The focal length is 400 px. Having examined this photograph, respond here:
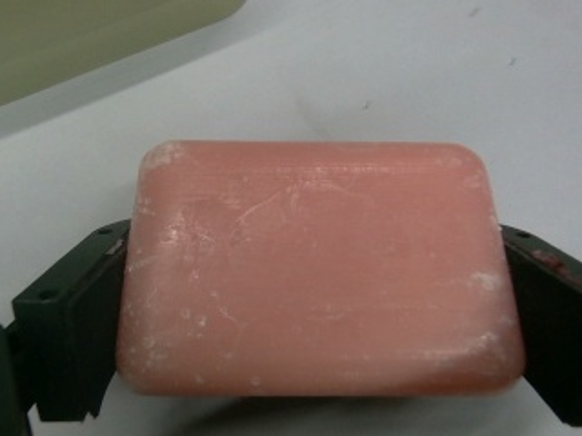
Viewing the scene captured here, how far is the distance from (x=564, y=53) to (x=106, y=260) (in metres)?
0.15

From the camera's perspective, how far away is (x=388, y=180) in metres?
0.08

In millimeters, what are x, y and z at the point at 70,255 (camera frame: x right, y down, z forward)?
(-42, 7, 72)

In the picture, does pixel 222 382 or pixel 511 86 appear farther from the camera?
pixel 511 86

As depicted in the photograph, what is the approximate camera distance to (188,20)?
0.12 m

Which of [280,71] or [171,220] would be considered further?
[280,71]

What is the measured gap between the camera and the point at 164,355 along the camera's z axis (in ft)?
0.21

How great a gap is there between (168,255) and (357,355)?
37 mm

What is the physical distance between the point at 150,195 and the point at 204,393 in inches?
1.44

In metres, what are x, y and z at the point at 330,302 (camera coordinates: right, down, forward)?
(0.007, 0.015, 0.068)

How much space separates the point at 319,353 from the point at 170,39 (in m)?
0.11

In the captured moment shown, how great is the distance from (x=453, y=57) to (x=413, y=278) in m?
0.09

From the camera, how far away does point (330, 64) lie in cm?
12.6

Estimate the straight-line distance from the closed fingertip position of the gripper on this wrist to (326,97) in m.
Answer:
0.05

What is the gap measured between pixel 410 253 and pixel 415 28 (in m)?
0.09

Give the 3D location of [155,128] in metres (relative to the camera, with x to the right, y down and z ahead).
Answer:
(-0.040, -0.027, 0.115)

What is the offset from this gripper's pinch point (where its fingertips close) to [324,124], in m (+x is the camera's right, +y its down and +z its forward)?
(0.007, -0.035, 0.005)

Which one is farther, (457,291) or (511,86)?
(511,86)

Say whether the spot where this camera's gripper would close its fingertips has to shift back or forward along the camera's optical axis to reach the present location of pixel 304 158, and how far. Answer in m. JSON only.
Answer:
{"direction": "back", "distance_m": 0.037}

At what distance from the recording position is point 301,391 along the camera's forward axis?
6.5cm

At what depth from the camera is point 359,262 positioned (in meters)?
0.07

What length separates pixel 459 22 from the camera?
0.439ft

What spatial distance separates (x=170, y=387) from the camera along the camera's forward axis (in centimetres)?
6.4

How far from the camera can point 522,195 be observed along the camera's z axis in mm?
114

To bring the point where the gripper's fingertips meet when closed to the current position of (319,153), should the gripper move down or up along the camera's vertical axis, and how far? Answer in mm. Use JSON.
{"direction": "up", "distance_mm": 20}
